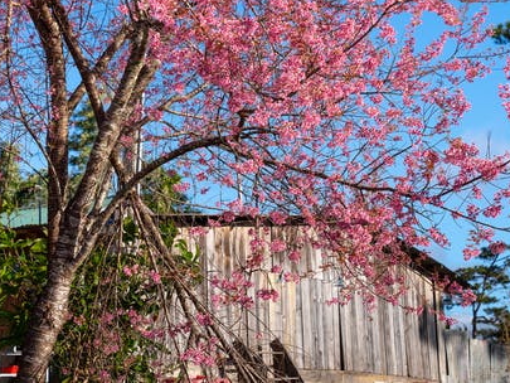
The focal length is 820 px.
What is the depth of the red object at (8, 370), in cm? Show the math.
Opposite edges: (0, 369), (18, 370)
True size ~ 22.5 cm
Size in pixels = sqrt((18 - 0)**2 + (370 - 369)**2) = 18 px
Depth = focal length * true size / size in pixels = 820 * 22.5 / 18 = 1025.0 cm
